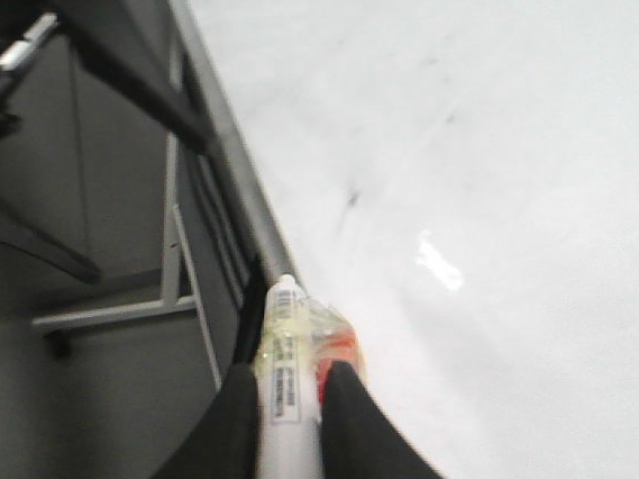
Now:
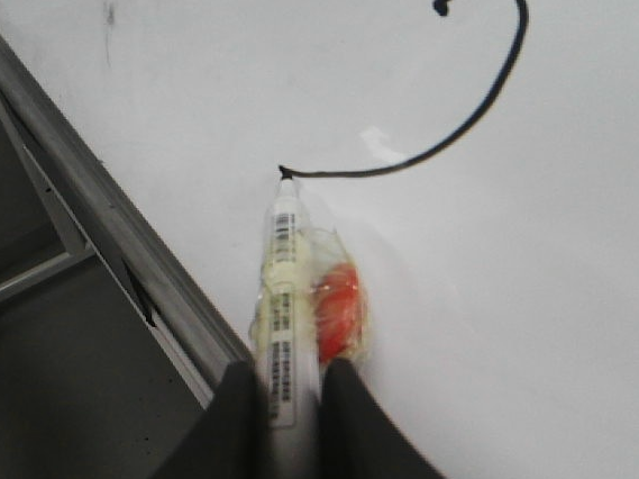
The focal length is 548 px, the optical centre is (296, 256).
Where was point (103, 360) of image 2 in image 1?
[155, 409]
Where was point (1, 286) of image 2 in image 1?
[96, 311]
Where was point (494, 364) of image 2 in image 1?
out of view
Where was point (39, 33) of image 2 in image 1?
[288, 185]
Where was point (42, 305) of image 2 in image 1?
[121, 339]
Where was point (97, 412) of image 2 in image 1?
[133, 456]
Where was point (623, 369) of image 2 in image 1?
out of view
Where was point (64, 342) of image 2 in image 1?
[128, 380]
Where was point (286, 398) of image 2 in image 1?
moved
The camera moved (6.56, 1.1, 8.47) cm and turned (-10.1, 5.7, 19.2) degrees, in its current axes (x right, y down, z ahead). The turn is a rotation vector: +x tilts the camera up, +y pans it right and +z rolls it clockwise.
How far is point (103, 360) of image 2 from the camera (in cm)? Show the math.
Same point in image 1: (155, 409)
Lens distortion: small
Without the rotation = (155, 409) rotated by (10.1, -5.7, -19.2) degrees = (145, 359)
Disparity in x = 145 - 103 = 42 px
Pixels from centre = 145 - 296 = -151 px
Depth = (focal length * move right - pixels from centre * move ahead) / disparity = (548 * 6.56 - (-151) * 8.47) / 42 = (3594.88 - (-1278.97)) / 42 = 4873.85 / 42 = 116.0 cm
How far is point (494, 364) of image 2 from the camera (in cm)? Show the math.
Same point in image 1: out of view, so can't triangulate
Depth by eye: about 15.6 cm
